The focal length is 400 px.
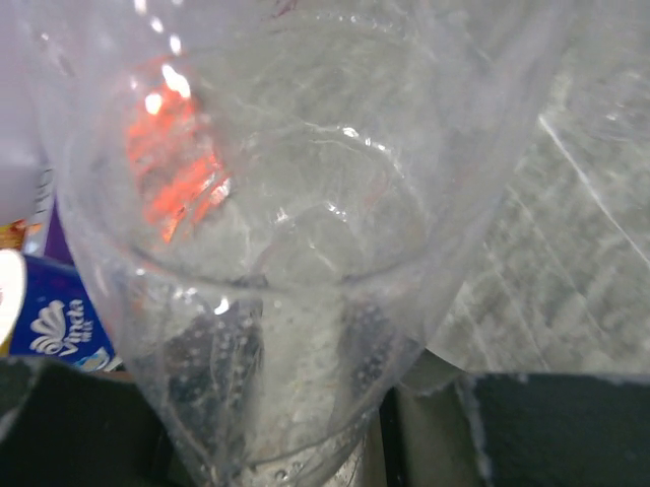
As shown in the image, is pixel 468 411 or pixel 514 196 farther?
pixel 514 196

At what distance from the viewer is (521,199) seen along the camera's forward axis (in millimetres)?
270

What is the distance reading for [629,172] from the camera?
24.7 centimetres

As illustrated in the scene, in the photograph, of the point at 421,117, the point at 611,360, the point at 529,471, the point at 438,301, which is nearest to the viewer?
the point at 529,471

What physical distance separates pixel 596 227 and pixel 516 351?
0.302ft

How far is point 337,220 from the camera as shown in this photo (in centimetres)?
30.6

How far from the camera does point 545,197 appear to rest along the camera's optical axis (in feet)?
0.865

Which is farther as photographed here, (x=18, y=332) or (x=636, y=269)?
(x=18, y=332)

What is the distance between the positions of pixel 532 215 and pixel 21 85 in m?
0.527

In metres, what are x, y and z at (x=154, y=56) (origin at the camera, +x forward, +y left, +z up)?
(0.358, 0.153, 0.173)

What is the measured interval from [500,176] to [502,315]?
3.85 inches

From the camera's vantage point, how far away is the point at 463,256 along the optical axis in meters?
0.274

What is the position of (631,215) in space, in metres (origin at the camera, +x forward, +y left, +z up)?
(0.239, -0.187, 0.019)

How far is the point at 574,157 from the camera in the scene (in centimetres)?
26.4

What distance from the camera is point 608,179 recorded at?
9.88 inches

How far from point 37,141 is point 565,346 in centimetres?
57.9

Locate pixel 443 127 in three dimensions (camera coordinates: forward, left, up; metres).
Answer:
(0.312, -0.094, 0.094)

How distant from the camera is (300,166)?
32.3 centimetres

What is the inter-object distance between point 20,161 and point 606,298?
60.6cm

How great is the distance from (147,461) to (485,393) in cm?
5.9

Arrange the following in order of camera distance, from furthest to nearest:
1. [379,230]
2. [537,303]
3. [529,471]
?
1. [379,230]
2. [537,303]
3. [529,471]

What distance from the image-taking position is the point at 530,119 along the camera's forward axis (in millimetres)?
279

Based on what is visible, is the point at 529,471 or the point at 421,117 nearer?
the point at 529,471
